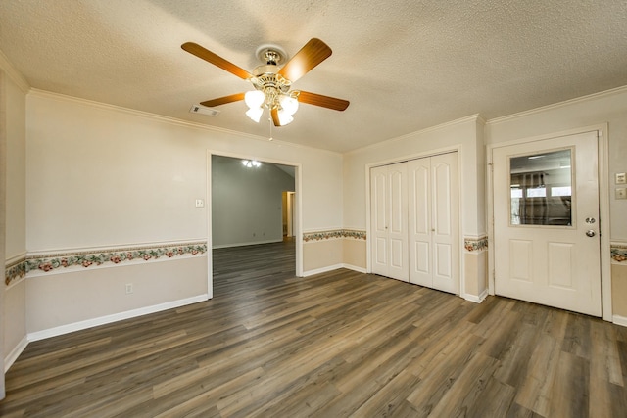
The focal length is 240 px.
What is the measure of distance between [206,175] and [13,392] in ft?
8.20

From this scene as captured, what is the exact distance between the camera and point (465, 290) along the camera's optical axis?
3205 millimetres

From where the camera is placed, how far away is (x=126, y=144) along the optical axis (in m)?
2.79

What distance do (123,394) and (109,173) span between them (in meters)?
2.23

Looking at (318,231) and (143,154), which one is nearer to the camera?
(143,154)

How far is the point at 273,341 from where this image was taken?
7.38 ft

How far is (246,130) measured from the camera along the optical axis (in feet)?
11.7

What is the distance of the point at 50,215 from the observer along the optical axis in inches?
94.3

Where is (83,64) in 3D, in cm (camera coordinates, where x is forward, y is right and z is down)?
(192, -188, -119)

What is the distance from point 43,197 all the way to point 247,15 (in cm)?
270

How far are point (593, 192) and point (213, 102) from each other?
13.2ft

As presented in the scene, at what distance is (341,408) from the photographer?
1.49 m

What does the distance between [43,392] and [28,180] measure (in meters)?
1.91

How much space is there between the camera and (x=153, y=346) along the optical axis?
7.22ft

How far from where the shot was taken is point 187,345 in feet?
7.24

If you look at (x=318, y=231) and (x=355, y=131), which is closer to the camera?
(x=355, y=131)

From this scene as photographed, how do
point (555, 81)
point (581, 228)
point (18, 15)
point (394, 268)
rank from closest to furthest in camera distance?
point (18, 15)
point (555, 81)
point (581, 228)
point (394, 268)

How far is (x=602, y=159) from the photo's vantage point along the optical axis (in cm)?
253

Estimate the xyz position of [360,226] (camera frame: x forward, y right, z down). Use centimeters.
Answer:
(470, 93, 35)

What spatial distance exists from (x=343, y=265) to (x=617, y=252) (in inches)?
144

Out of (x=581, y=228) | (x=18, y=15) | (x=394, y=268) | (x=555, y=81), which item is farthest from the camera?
(x=394, y=268)

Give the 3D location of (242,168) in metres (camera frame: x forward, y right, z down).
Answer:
(8.41, -2.54, -1.43)

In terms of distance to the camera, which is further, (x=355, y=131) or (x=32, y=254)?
(x=355, y=131)
